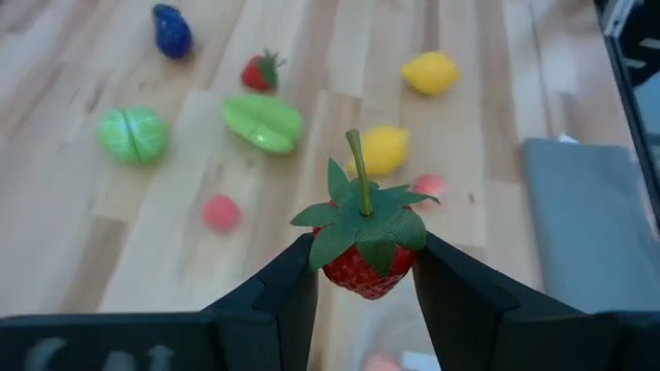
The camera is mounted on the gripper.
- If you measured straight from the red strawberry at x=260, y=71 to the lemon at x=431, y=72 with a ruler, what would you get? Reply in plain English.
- The actual distance between the red strawberry at x=260, y=71 and the lemon at x=431, y=72 is close to 0.173 metres.
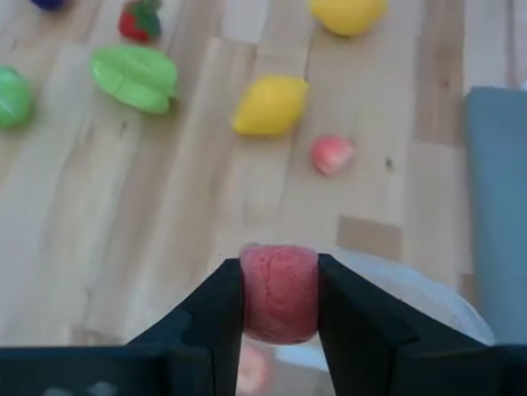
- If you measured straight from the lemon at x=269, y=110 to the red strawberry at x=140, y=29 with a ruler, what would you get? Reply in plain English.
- The actual distance between the lemon at x=269, y=110 and the red strawberry at x=140, y=29 is close to 0.141 metres.
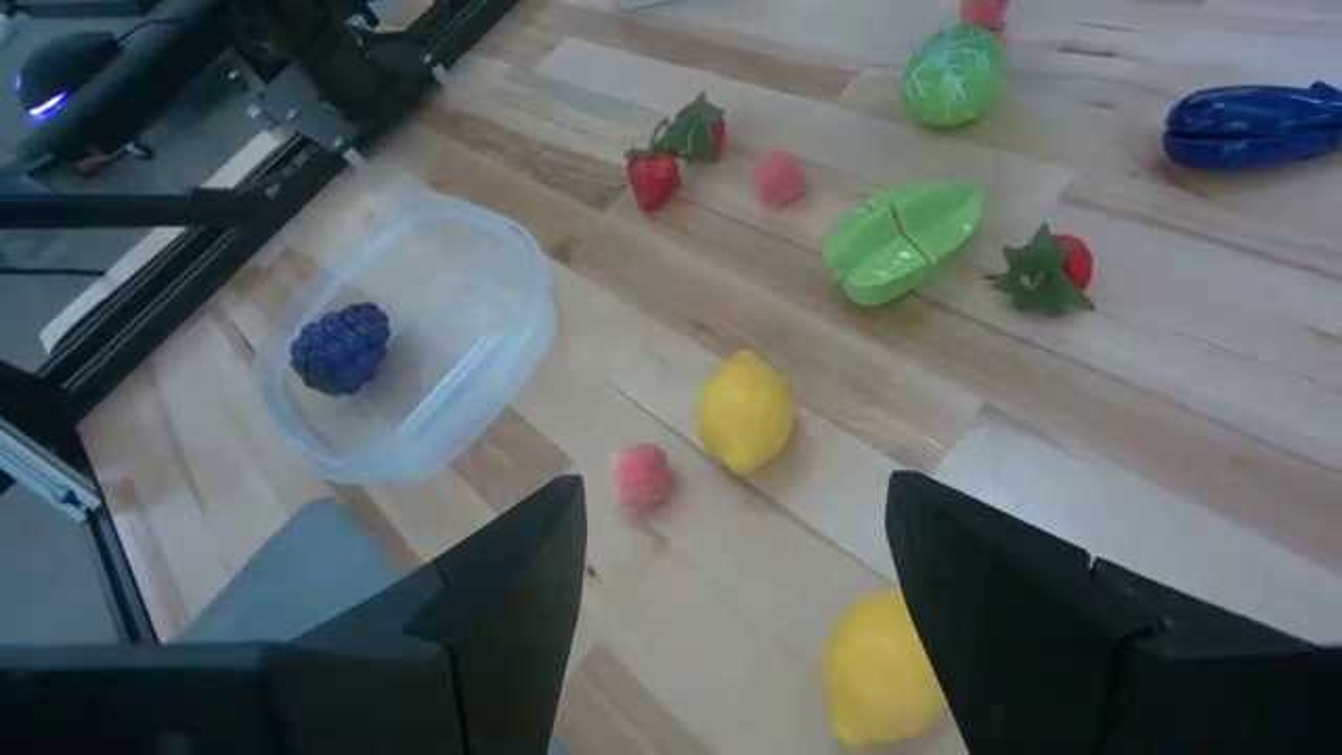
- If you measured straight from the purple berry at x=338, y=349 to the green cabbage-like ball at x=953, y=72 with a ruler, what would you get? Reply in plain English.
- The actual distance between the purple berry at x=338, y=349 and the green cabbage-like ball at x=953, y=72 is close to 0.367 metres.
